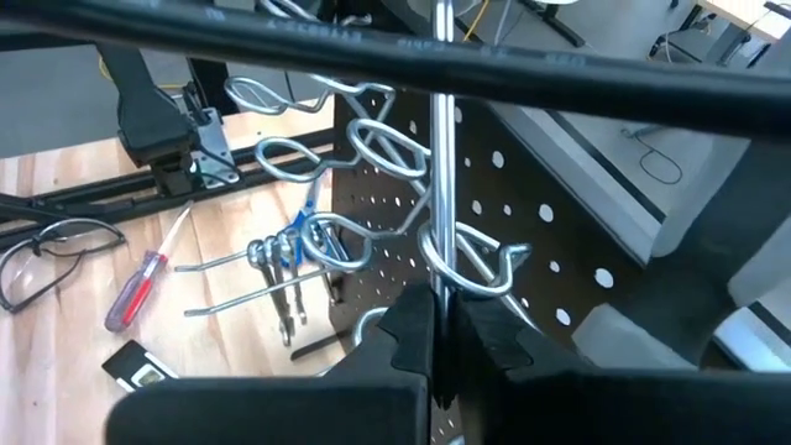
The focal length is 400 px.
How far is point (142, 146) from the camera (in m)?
0.489
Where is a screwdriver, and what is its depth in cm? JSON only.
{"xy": [136, 291], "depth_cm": 49.0}
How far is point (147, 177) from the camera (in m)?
0.606
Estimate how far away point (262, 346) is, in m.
0.492
